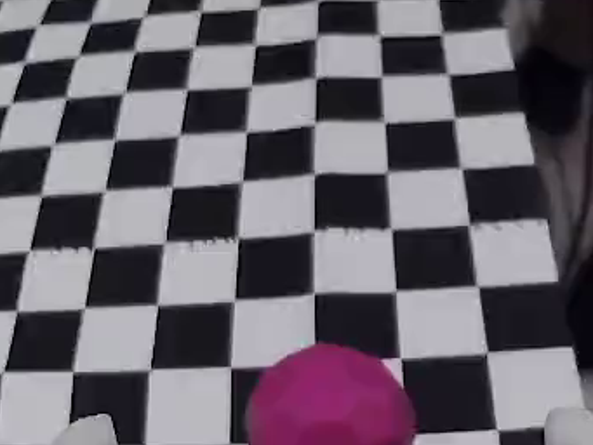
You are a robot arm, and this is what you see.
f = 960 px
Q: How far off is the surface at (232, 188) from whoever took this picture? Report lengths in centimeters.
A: The surface at (232, 188) is at a depth of 25.9 centimeters.
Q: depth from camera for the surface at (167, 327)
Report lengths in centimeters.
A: The camera is separated from the surface at (167, 327) by 23.1 centimeters.
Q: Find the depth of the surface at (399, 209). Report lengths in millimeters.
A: Looking through the camera, the surface at (399, 209) is about 248 millimeters away.
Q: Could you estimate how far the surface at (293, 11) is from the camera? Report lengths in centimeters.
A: Measured from the camera, the surface at (293, 11) is 31.0 centimeters away.
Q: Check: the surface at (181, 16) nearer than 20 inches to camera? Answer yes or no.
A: Yes.
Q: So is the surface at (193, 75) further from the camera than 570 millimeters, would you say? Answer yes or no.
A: No.
